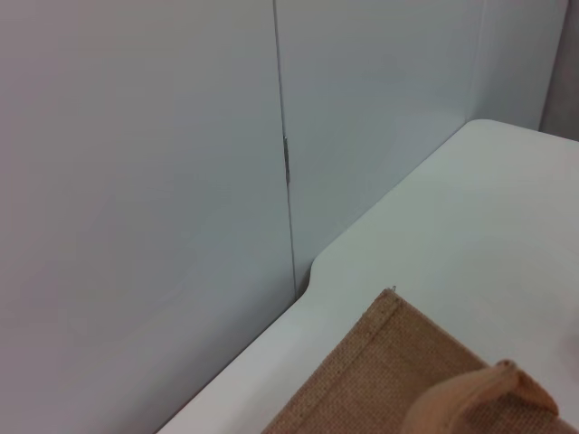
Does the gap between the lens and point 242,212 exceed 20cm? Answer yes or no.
Yes

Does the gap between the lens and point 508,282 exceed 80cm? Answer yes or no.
No

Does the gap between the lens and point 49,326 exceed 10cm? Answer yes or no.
Yes

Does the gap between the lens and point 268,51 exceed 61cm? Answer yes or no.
No

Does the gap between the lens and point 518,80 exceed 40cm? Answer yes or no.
Yes

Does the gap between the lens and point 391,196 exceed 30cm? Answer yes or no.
Yes

